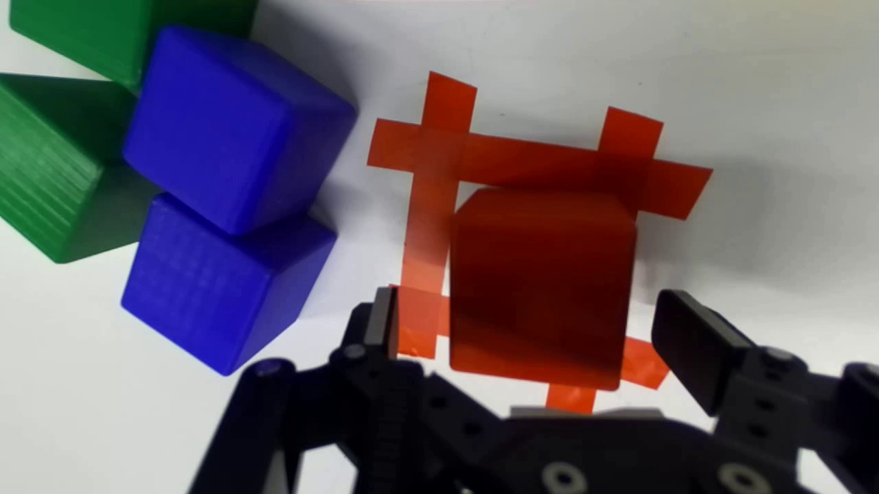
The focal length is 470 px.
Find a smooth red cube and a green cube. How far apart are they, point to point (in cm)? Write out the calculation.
Smooth red cube: pixel (541, 242), depth ≈ 12.3 cm
Green cube: pixel (74, 194), depth ≈ 16.2 cm
Offset across the image ≈ 15.3 cm
Depth offset = 16.2 − 12.3 = 3.9 cm
Straight-line distance = √(offset across the image² + depth offset²) = √(15.3² + 3.9²) = 15.8 cm
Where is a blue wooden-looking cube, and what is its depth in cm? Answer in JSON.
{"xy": [239, 132], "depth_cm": 13.9}
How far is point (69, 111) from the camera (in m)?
0.167
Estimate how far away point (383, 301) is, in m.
0.147
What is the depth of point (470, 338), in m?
0.135
